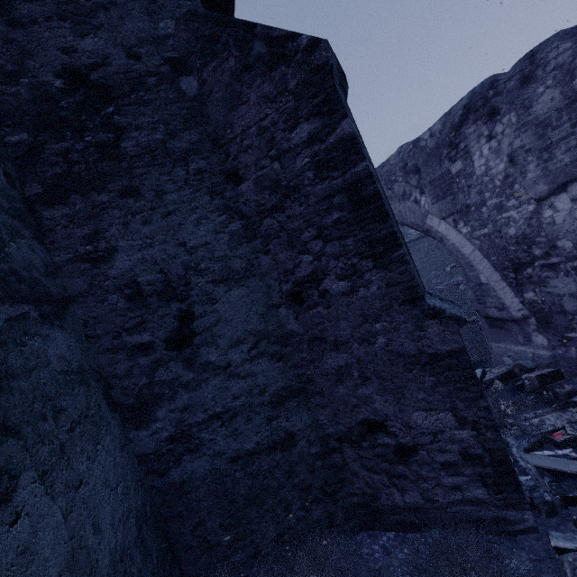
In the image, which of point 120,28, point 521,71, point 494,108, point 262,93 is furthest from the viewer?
point 494,108

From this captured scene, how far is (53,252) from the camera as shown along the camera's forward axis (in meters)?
2.88

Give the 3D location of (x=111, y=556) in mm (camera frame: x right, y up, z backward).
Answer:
(-1233, -1867, -2008)

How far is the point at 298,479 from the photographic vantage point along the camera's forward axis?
3271 millimetres

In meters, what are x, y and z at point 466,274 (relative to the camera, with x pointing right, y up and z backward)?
(3.23, 0.25, -5.23)

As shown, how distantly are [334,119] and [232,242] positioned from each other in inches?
63.6

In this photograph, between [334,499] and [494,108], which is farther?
[494,108]

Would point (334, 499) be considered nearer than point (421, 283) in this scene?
No

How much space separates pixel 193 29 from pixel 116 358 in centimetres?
362

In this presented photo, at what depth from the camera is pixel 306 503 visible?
10.7ft

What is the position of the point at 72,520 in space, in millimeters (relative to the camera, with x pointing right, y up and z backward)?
(-1347, -1448, -1800)

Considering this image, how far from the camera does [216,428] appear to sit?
311cm

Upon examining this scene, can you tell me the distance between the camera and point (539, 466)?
10.4ft

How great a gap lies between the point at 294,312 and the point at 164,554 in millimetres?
2600

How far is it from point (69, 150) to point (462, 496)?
5.29m

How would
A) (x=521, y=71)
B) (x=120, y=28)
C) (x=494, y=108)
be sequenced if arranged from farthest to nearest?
(x=494, y=108) > (x=521, y=71) > (x=120, y=28)

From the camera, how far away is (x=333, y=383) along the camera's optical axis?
320cm

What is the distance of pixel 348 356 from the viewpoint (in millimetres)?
3082

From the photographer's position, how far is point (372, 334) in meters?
2.94

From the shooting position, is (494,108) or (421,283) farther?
(494,108)

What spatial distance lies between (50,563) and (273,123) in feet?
12.0

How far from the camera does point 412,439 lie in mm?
2963

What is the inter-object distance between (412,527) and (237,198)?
4125mm
